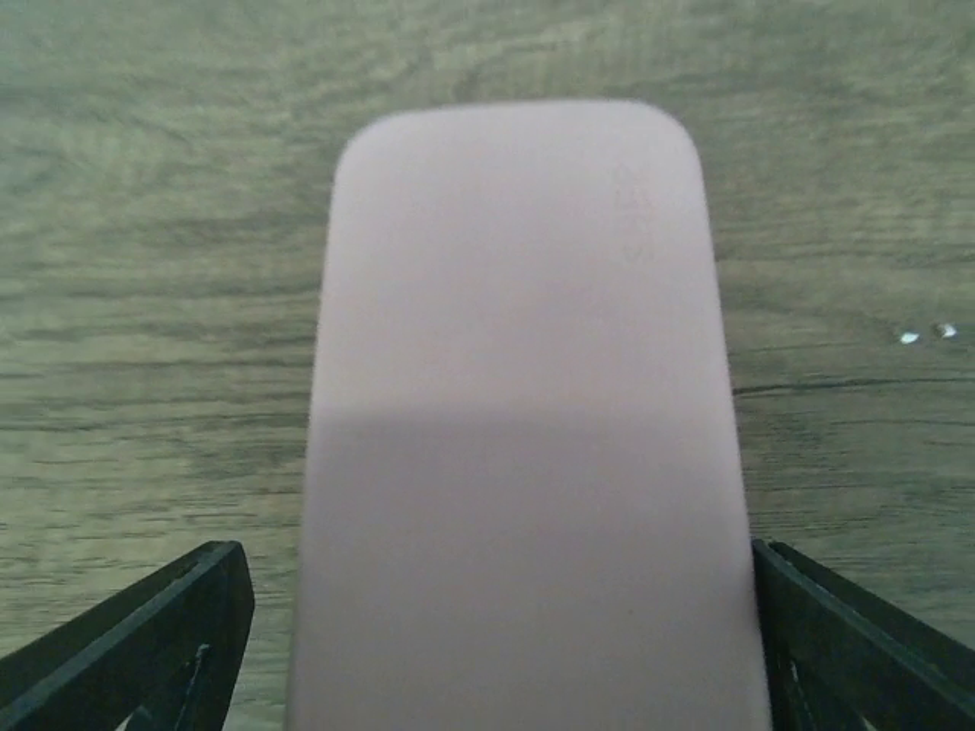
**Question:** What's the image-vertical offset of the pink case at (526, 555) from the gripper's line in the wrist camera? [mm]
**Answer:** up 9

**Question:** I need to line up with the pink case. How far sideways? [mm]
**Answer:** right 5

